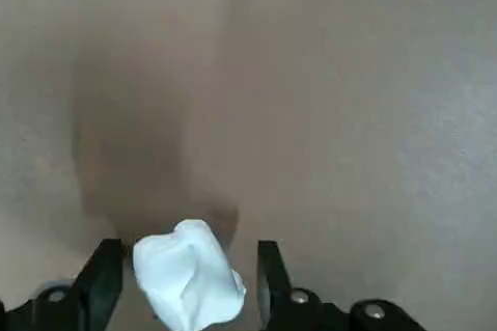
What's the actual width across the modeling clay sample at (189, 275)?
3.1 centimeters
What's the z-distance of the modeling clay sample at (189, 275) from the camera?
13.8 centimeters
